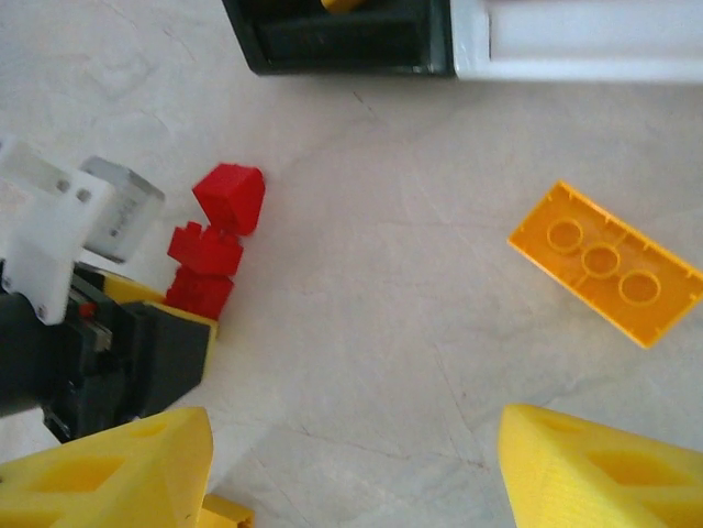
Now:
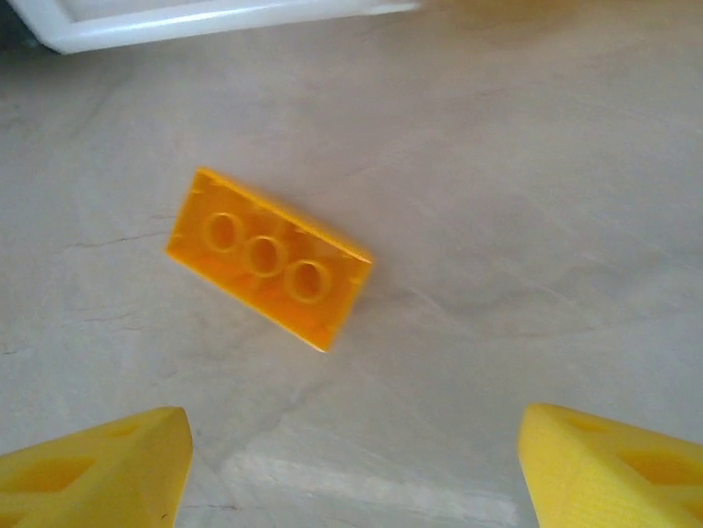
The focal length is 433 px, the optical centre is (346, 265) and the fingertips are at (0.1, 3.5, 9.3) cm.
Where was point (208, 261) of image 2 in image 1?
[545, 254]
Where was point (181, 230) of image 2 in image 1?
[525, 226]
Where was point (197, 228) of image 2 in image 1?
[541, 227]
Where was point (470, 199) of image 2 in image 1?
out of view
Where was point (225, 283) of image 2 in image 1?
[558, 274]
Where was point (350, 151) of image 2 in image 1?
[683, 191]
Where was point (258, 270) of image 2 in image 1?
[590, 270]
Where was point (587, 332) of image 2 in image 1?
out of view
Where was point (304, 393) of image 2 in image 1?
[582, 383]
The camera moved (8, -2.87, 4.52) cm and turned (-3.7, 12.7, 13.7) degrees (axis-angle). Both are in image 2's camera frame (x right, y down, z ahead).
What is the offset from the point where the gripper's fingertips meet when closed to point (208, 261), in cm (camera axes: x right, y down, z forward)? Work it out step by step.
In image 1: (545, 254)
Lens distortion: small
Without the rotation = (545, 254) rotated by (3.7, -12.7, -13.7) degrees = (429, 195)
Shift in x = 429 - 208 = 221 px
Pixels from centre = 429 - 346 = 83 px
Depth = (focal length * move right - pixels from centre * move ahead) / shift = (433 * 8 - 83 * 4.52) / 221 = (3464 - 375.16) / 221 = 3088.84 / 221 = 14.0 cm
Right of the camera = (x - centre x) * depth / focal length = (208 - 346) * 14.0 / 433 = -4.5 cm
Down from the camera = (y - centre y) * depth / focal length = (261 - 265) * 14.0 / 433 = -0.1 cm
Offset = (right, down, depth) - fingertips = (-4.5, -0.1, 14.0) - (0.1, 3.5, 9.3) = (-4.6, -3.6, 4.7) cm
If I closed now, would that point be between the fingertips? no
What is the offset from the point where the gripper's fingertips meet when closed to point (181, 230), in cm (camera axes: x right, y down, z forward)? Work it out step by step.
In image 1: (525, 226)
Lens distortion: small
Without the rotation = (525, 226) rotated by (3.7, -12.7, -13.7) degrees = (406, 173)
Shift in x = 406 - 181 = 225 px
Pixels from centre = 406 - 346 = 60 px
Depth = (focal length * move right - pixels from centre * move ahead) / shift = (433 * 8 - 60 * 4.52) / 225 = (3464 - 271.2) / 225 = 3192.8 / 225 = 14.2 cm
Right of the camera = (x - centre x) * depth / focal length = (181 - 346) * 14.2 / 433 = -5.4 cm
Down from the camera = (y - centre y) * depth / focal length = (230 - 265) * 14.2 / 433 = -1.1 cm
Offset = (right, down, depth) - fingertips = (-5.4, -1.1, 14.2) - (0.1, 3.5, 9.3) = (-5.5, -4.6, 4.9) cm
If I closed now, would that point be between the fingertips? no
